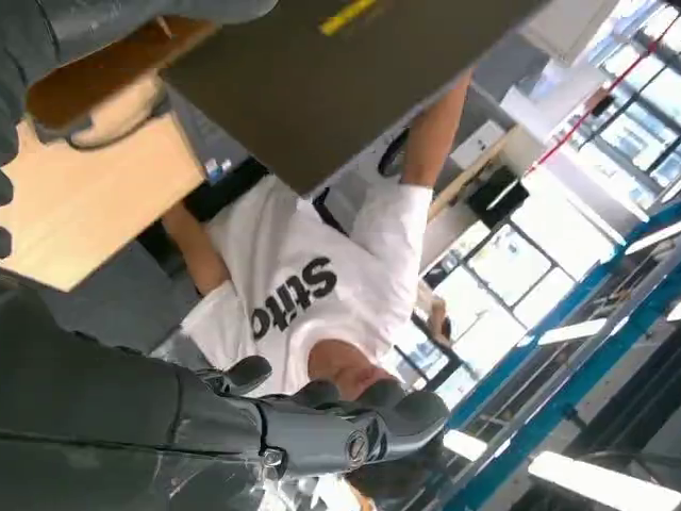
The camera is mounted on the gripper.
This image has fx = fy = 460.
how far away is point (396,280) from the camera in this shot
I need it in centimetres. Digits only.
89.0
I'd like the distance from the camera to point (635,333). I need it in centimetres. Digits only.
344.9
How far is point (308,36) from me, looking through this camera (centimetres)? Digits only.
43.3
Seen from the camera, which is farther off, point (444,27) or point (250,313)?
point (250,313)
How far from the camera would you say point (457,23) is (centimetres)? Digits only.
41.2
Point (78,111) — depth (centimetres)? Digits only.
26.3
